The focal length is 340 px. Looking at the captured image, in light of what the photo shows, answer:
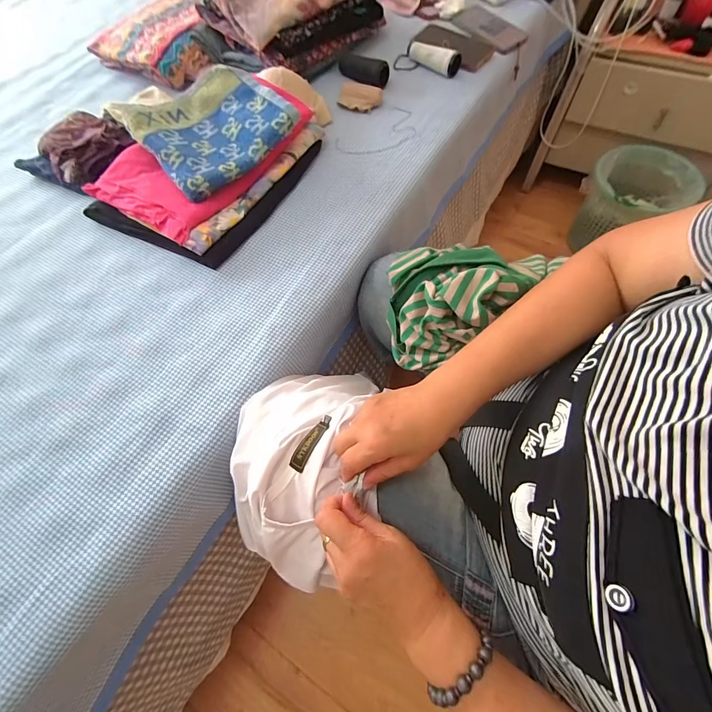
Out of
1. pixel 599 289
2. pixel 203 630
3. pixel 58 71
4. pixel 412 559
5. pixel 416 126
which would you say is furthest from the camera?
pixel 58 71

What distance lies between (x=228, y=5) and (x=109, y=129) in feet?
1.032

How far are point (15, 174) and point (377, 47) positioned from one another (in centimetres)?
74.0

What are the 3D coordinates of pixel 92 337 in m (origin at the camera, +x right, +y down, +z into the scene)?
(-0.352, -0.025, 0.452)

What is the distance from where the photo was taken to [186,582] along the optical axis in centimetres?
44.7

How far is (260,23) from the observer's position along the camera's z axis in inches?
23.65

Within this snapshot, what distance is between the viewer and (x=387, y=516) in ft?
1.166

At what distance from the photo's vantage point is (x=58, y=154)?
53.1 cm

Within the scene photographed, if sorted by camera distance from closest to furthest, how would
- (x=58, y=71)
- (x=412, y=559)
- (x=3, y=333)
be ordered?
1. (x=412, y=559)
2. (x=3, y=333)
3. (x=58, y=71)

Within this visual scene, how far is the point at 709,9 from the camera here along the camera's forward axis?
2.662 ft

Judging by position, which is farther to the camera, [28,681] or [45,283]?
[45,283]

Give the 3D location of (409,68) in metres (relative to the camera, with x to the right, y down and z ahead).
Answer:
(0.110, -0.590, 0.694)

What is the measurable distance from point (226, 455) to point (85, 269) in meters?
0.343

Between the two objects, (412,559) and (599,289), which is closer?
(412,559)

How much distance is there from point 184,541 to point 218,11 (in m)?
0.907

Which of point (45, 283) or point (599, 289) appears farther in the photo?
point (45, 283)

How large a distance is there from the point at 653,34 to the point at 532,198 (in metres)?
0.439

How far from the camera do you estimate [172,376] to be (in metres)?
0.494

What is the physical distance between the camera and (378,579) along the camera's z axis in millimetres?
268

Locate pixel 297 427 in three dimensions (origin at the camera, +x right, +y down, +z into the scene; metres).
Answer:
(-0.064, 0.078, 0.372)

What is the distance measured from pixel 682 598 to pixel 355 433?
0.223 m

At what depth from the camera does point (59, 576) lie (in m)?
0.348

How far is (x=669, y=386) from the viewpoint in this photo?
0.664 feet
